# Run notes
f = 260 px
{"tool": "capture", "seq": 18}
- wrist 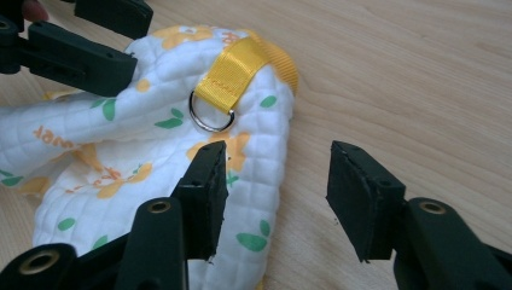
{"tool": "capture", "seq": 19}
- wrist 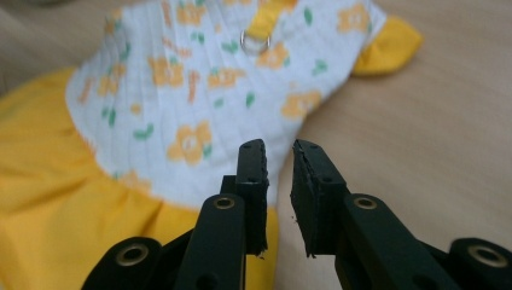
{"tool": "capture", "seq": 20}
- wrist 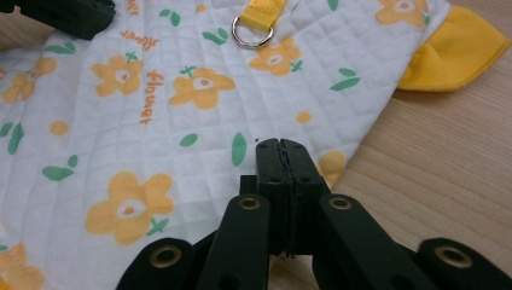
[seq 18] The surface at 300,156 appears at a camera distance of 16.1 centimetres.
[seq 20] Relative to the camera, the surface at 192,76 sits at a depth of 13.0 centimetres.
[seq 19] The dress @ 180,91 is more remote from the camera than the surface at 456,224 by 5.0 centimetres.
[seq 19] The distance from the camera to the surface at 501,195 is 14.8 centimetres.
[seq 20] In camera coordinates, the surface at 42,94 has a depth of 12.8 centimetres.
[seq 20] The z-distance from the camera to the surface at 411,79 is 13.1 centimetres.
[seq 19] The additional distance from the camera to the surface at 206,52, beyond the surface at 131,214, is 6.4 centimetres.
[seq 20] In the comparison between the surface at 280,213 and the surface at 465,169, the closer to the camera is the surface at 280,213.
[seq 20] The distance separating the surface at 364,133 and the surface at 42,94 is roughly 15.4 centimetres.
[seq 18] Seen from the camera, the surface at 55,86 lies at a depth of 23.1 centimetres.
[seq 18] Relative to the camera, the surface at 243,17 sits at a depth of 25.0 centimetres.
